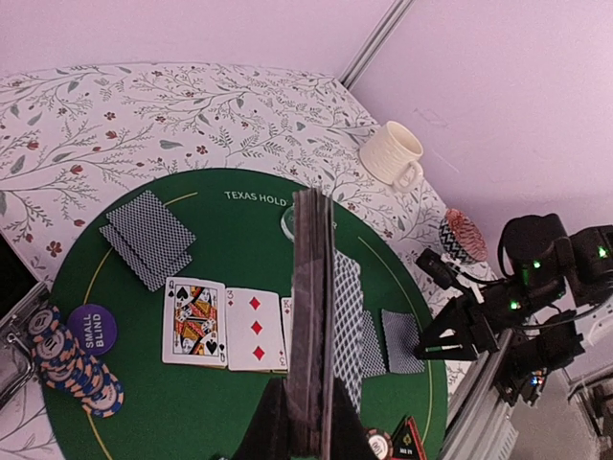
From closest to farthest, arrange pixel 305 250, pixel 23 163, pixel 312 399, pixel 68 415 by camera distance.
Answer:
pixel 312 399 < pixel 305 250 < pixel 68 415 < pixel 23 163

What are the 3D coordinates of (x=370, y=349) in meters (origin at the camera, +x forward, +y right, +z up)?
(0.362, 0.078, -0.145)

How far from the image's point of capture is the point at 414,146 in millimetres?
597

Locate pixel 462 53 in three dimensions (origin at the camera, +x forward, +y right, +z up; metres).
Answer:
(0.622, 0.366, 0.399)

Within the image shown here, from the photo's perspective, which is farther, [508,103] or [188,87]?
[508,103]

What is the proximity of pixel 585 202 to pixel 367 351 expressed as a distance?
577mm

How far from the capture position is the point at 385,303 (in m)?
0.423

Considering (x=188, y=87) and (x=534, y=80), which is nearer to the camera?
(x=188, y=87)

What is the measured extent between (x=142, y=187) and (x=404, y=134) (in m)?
0.486

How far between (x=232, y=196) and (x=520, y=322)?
1.262 feet

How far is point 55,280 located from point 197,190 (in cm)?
19.6

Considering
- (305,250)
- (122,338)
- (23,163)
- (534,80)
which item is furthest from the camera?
(534,80)

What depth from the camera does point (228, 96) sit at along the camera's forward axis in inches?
20.69

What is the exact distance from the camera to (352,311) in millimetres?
133

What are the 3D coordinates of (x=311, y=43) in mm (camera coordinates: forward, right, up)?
(670, 18, 418)

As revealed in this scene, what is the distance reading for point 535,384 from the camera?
482 millimetres

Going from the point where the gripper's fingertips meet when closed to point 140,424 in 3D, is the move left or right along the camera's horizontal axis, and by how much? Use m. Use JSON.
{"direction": "left", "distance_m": 0.134}

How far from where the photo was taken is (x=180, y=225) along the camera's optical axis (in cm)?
32.9

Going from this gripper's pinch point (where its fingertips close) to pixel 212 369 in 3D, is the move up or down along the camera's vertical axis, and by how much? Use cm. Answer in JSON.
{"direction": "down", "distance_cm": 7.8}

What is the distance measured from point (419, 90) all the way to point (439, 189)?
25.1cm

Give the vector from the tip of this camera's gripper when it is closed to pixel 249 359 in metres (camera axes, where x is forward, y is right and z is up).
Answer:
(0.195, -0.052, -0.075)

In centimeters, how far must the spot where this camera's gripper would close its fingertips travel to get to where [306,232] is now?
5.0

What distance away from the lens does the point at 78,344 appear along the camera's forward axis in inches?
8.20

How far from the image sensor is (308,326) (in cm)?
8.1

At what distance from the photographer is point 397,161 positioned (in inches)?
21.99

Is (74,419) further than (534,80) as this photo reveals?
No

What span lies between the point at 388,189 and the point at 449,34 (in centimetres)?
42.3
